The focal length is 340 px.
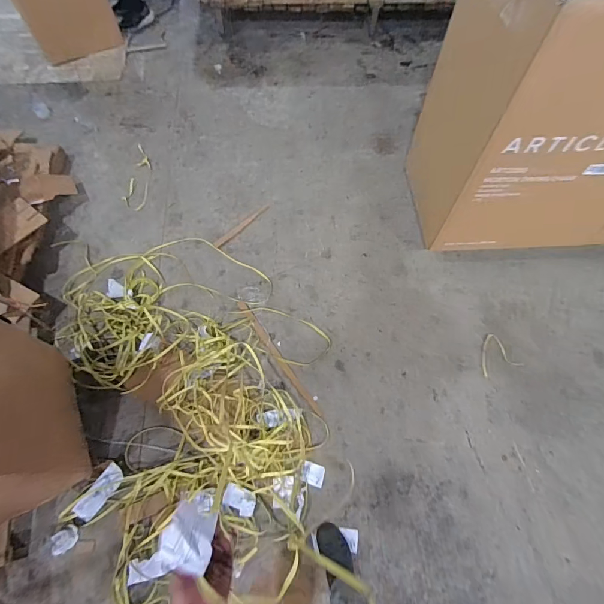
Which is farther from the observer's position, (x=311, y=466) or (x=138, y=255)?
(x=138, y=255)

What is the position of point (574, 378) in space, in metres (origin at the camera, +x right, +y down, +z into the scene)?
(1.250, 0.351, 1.566)

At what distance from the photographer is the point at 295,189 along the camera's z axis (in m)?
2.005

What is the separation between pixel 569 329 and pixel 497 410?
59.3cm

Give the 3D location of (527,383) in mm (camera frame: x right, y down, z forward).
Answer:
(1025, 369, 1550)

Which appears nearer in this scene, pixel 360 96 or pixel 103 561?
pixel 103 561

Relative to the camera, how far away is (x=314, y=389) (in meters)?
1.520

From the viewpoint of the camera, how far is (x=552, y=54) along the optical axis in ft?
3.890

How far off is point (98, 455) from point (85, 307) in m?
0.680

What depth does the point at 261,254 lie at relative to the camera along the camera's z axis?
5.993 feet

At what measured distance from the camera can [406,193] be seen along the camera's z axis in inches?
77.63

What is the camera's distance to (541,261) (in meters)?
1.802

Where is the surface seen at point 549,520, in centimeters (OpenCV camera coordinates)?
(94.8, 83.5, 130.5)

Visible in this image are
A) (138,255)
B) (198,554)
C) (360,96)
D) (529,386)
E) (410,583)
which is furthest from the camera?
(360,96)

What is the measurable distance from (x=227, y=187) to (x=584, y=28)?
5.412ft

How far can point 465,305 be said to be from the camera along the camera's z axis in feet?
5.598

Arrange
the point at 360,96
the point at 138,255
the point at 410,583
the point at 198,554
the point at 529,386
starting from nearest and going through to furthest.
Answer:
the point at 198,554 → the point at 410,583 → the point at 529,386 → the point at 138,255 → the point at 360,96

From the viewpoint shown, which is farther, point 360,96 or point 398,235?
point 360,96

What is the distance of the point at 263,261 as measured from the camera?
180.6 cm

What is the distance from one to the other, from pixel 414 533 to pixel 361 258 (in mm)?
1221

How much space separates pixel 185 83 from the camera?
2.397 metres

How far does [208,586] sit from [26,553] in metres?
1.341

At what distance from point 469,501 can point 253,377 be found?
999 millimetres
